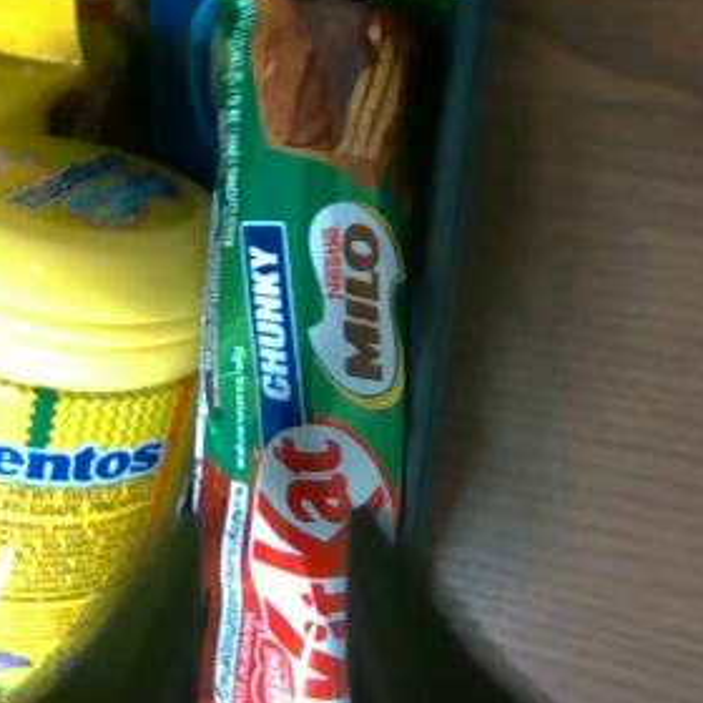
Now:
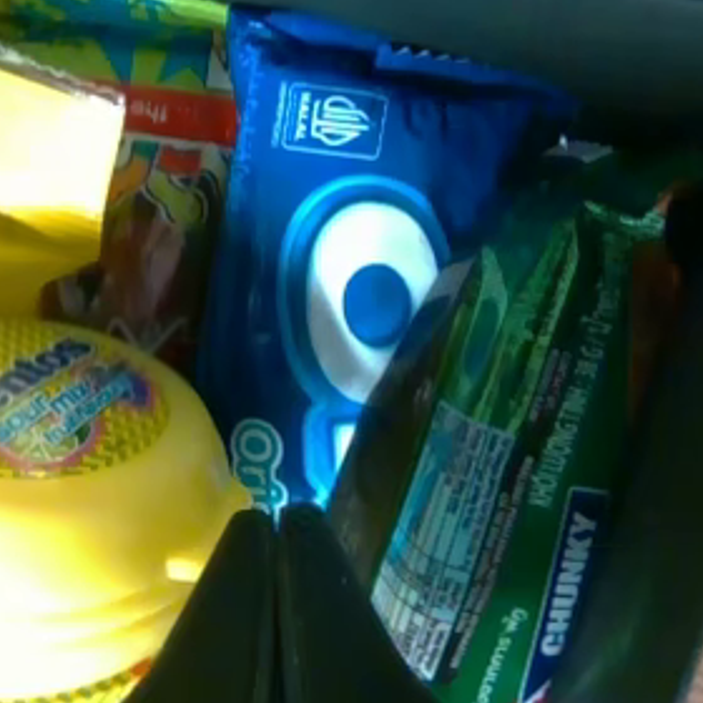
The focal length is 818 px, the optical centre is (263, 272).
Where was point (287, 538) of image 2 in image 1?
on the gripper
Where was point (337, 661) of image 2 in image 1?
on the gripper
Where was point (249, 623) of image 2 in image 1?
on the gripper
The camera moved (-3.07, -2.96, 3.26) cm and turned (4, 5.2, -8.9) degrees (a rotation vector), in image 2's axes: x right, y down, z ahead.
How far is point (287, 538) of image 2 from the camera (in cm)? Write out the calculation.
Match in image 1: it moves with the camera, so can't triangulate
Depth by eye ≈ 8.2 cm
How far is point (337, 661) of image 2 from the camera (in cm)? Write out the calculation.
Match in image 1: it moves with the camera, so can't triangulate
Depth by eye ≈ 6.3 cm
